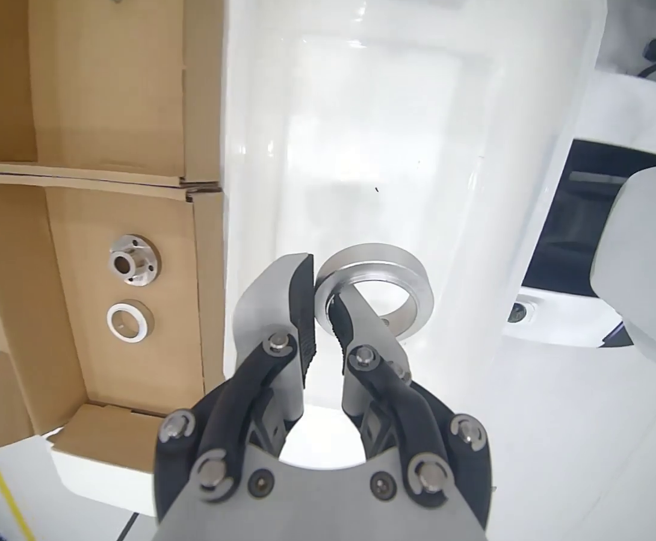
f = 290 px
How much distance separates the camera from pixel (490, 352)? A rough figure will do.
Answer: 30 centimetres.
How far apart are the white washer near (130, 322) and pixel (614, 513) in real space, point to point? A rough figure will do.
Answer: 230 centimetres.
Estimate the true distance between pixel (451, 44) and the flanged hub near (132, 260). A rough figure will do.
Answer: 35 centimetres.
What distance separates the white washer near (130, 322) from the camera? A rough figure will do.
Answer: 33 centimetres.
